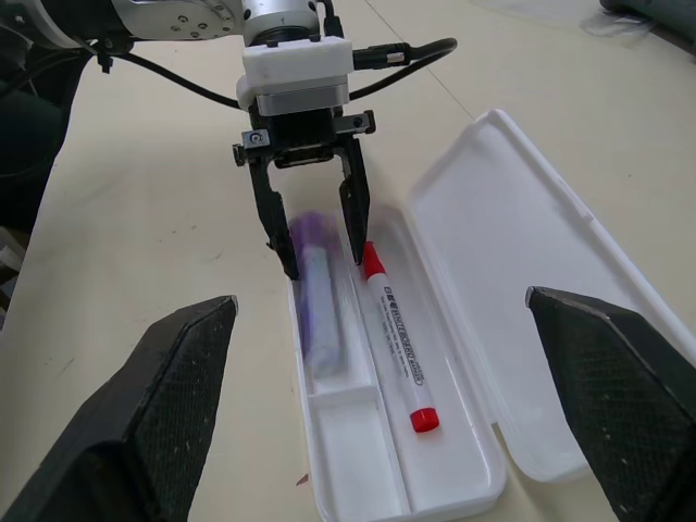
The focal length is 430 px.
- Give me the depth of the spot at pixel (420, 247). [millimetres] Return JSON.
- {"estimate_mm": 296}
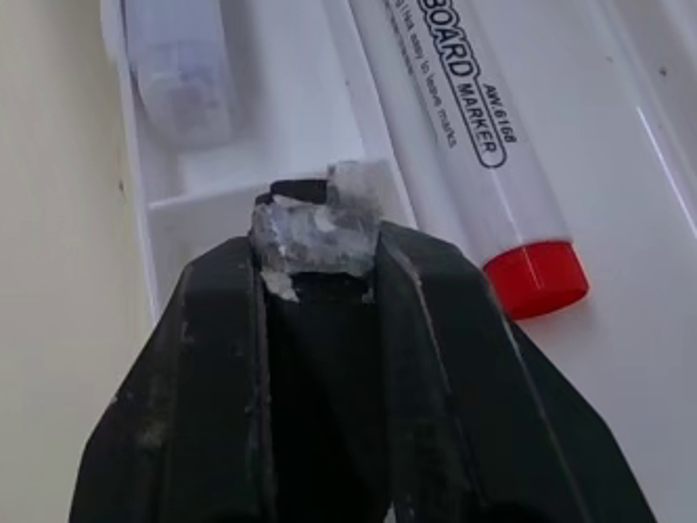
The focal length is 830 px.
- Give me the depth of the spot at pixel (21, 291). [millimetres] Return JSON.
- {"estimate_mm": 137}
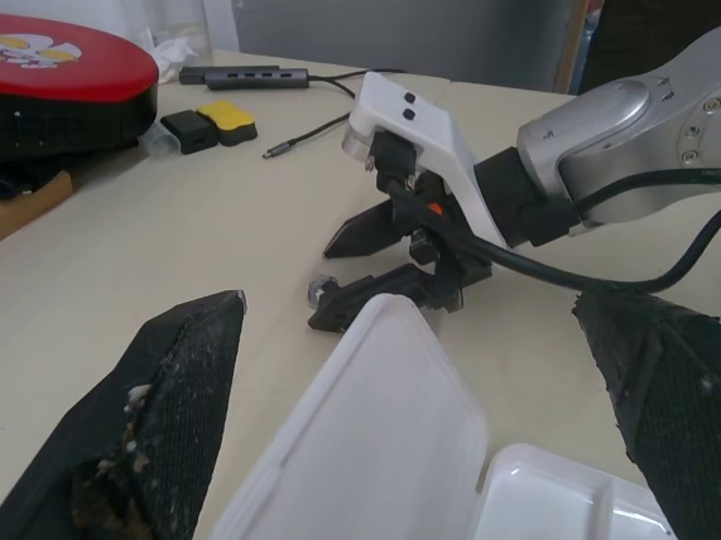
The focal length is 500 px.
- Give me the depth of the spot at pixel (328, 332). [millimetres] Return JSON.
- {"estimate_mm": 295}
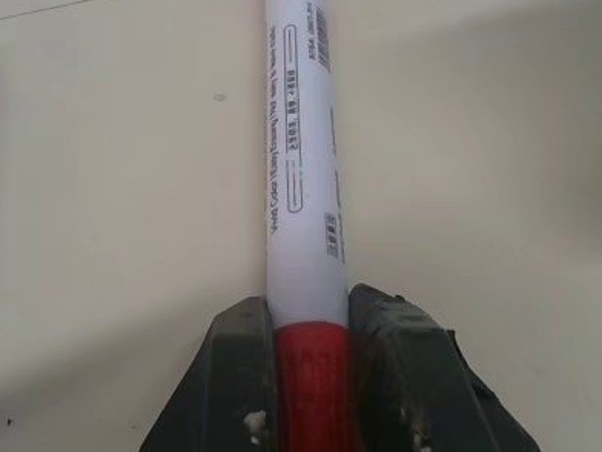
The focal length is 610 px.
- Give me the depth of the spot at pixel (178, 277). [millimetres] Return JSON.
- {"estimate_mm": 115}
